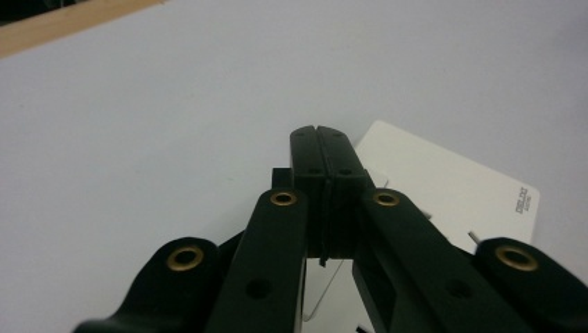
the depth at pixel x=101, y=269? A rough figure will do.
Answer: The depth is 15 cm.
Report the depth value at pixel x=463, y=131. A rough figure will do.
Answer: The camera is 20 cm from pixel x=463, y=131.
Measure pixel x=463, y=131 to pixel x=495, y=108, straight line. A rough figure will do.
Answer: Looks like 4 cm.
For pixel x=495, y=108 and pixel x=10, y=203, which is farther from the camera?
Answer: Pixel x=495, y=108 is deeper.
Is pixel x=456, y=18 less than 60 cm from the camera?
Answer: yes
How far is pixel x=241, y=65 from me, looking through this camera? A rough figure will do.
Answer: Estimated at 24 cm.
